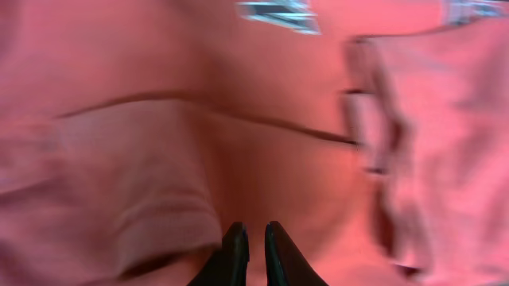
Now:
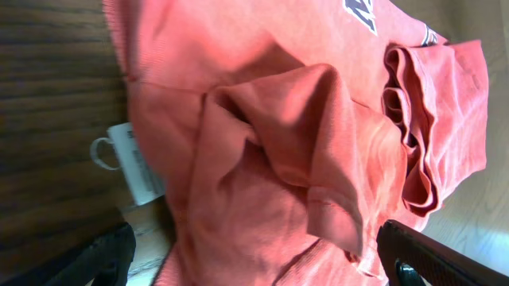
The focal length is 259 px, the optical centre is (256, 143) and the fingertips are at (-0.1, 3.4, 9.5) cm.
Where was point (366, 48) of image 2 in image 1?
[293, 54]
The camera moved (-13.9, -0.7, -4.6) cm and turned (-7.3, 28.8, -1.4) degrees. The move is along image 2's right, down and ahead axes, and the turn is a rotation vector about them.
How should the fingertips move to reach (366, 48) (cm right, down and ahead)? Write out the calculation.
Match in image 1: (293, 54)
Lens distortion: small
With the camera's turn undone = (293, 54) rotated by (7.3, -28.8, 1.4) degrees = (159, 7)
Shift in x = 159 - 366 = -207 px
Pixels from centre = 159 - 256 = -97 px
Depth = (focal length · move right - pixels from centre · move ahead) / shift = (259 · (-13.9) - (-97) · (-4.6)) / (-207) = (-3600.1 - 446.2) / (-207) = -4046.3 / (-207) = 19.5 cm
Right of the camera = (x - centre x) · depth / focal length = (366 - 256) · 19.5 / 259 = 8.3 cm
Down from the camera = (y - centre y) · depth / focal length = (48 - 143) · 19.5 / 259 = -7.2 cm
Offset = (right, down, depth) - fingertips = (8.3, -7.2, 19.5) - (-0.1, 3.4, 9.5) = (8.4, -10.6, 10.0) cm
If I closed now, would that point be between the fingertips? no
